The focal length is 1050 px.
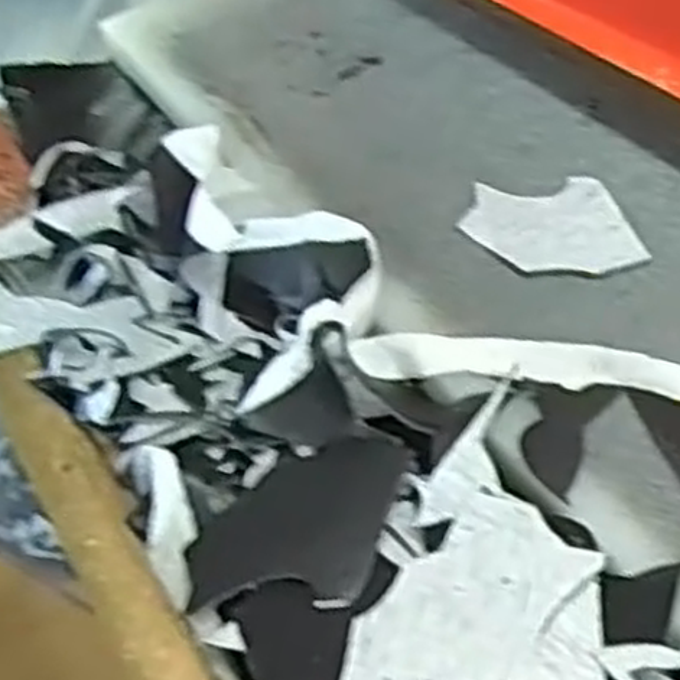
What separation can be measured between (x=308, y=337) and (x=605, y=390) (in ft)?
0.594

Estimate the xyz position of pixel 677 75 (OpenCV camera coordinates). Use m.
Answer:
(0.237, -0.185, 0.711)

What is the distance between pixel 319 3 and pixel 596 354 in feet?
1.779

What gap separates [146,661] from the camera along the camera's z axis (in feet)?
1.785

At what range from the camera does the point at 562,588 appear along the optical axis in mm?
553

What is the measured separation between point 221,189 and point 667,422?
14.41 inches

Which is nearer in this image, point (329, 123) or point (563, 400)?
point (563, 400)

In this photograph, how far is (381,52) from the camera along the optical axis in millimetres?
946

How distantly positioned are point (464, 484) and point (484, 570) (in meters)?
0.056

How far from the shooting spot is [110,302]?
0.780 meters

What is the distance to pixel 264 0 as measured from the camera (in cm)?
104.8

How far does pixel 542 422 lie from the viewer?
0.620 metres

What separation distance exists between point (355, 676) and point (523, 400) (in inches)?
7.38

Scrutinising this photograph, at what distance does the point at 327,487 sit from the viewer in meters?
0.628

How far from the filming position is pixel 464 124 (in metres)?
0.847

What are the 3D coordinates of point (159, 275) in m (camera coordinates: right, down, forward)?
(-0.135, -0.050, 0.807)

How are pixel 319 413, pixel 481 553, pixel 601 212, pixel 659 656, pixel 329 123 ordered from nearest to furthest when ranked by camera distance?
pixel 659 656, pixel 481 553, pixel 319 413, pixel 601 212, pixel 329 123

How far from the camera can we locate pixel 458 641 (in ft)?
1.780

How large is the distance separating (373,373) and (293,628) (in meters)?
0.175

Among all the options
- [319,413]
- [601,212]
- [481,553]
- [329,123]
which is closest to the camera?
[481,553]

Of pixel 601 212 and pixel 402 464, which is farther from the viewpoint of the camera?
pixel 601 212

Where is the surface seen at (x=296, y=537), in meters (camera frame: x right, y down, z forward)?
(-0.023, 0.109, 0.608)

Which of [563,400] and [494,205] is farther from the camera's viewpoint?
[494,205]
